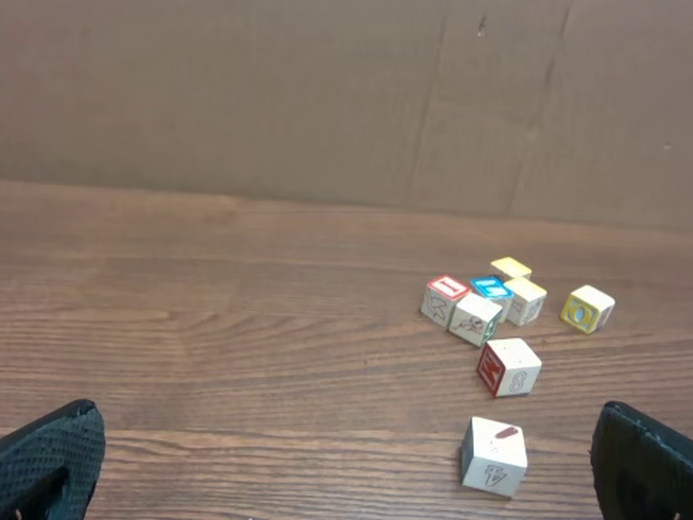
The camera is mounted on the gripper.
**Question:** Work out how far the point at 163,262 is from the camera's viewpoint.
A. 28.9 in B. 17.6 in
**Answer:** B

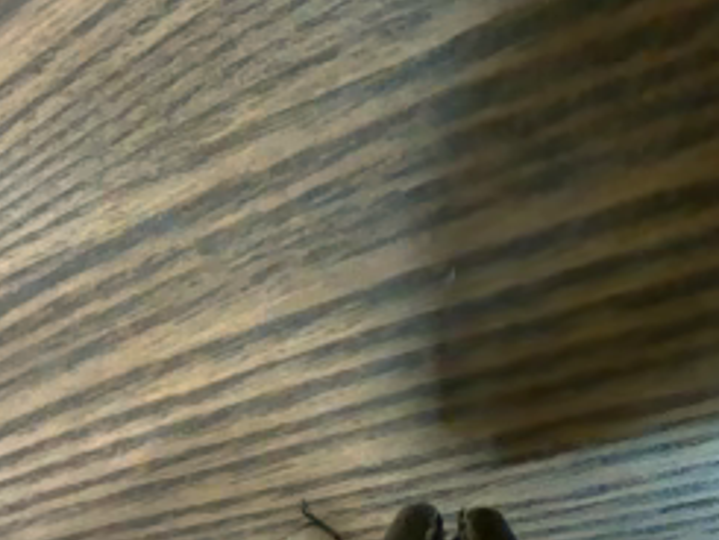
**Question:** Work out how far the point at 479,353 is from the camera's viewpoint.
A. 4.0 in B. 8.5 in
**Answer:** A

